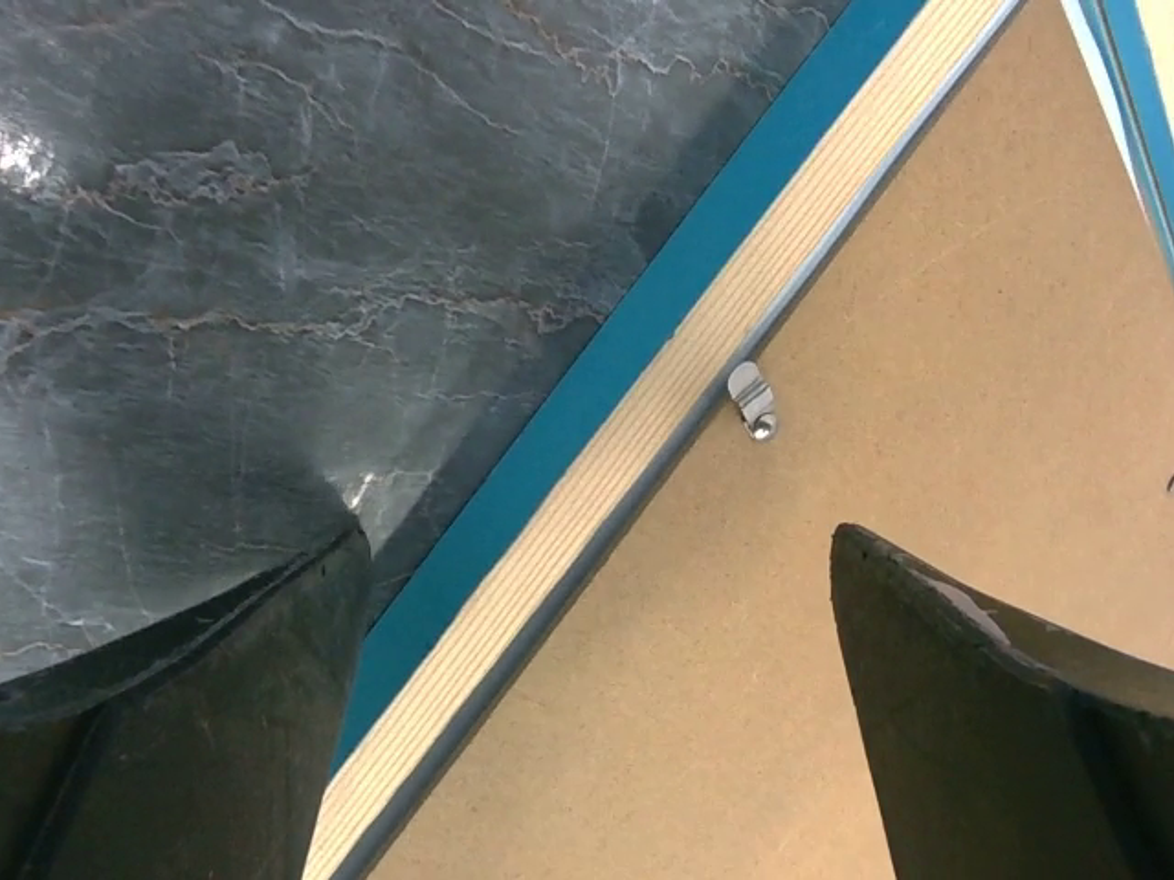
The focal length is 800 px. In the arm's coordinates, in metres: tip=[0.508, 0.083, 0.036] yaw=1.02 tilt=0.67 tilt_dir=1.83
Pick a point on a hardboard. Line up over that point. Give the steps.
Hardboard: at (980, 365)
Spot straight below the gripper: (566, 512)
Error right in the image: about 0.118 m
Error up in the image: about 0.013 m
Image right, in the arm's axes = (cos(yaw), sin(yaw)) = (cos(1.02), sin(1.02)) = (0.523, 0.852)
Image up, in the arm's axes = (-sin(yaw), cos(yaw)) = (-0.852, 0.523)
Move = error right * image right + error up * image up = 0.118 * (0.523, 0.852) + 0.013 * (-0.852, 0.523) = (0.051, 0.107) m
Goal = tip + move = (0.508, 0.083) + (0.051, 0.107) = (0.559, 0.190) m
Length of the move = sqrt(0.051^2 + 0.107^2) = 0.119 m
Lined up to begin with (within 0.02 m)? 0.119 >= 0.02, so no
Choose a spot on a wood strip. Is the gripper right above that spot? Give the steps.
Wood strip: at (677, 365)
Spot straight below the gripper: (566, 512)
Error right in the image: about 0.025 m
Error up in the image: about 0.027 m
Image right, in the arm's axes = (cos(yaw), sin(yaw)) = (cos(1.02), sin(1.02)) = (0.523, 0.852)
Image up, in the arm's axes = (-sin(yaw), cos(yaw)) = (-0.852, 0.523)
Move = error right * image right + error up * image up = 0.025 * (0.523, 0.852) + 0.027 * (-0.852, 0.523) = (-0.010, 0.035) m
Goal = tip + move = (0.508, 0.083) + (-0.010, 0.035) = (0.498, 0.118) m
Length of the move = sqrt((-0.010)^2 + 0.035^2) = 0.036 m
Lined up (within 0.02 m)? 0.036 >= 0.02, so no
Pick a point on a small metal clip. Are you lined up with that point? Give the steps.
Small metal clip: at (747, 385)
Spot straight below the gripper: (566, 512)
Error right in the image: about 0.042 m
Error up in the image: about 0.020 m
Image right, in the arm's axes = (cos(yaw), sin(yaw)) = (cos(1.02), sin(1.02)) = (0.523, 0.852)
Image up, in the arm's axes = (-sin(yaw), cos(yaw)) = (-0.852, 0.523)
Move = error right * image right + error up * image up = 0.042 * (0.523, 0.852) + 0.020 * (-0.852, 0.523) = (0.005, 0.046) m
Goal = tip + move = (0.508, 0.083) + (0.005, 0.046) = (0.513, 0.129) m
Length of the move = sqrt(0.005^2 + 0.046^2) = 0.046 m
Lined up (within 0.02 m)? 0.046 >= 0.02, so no
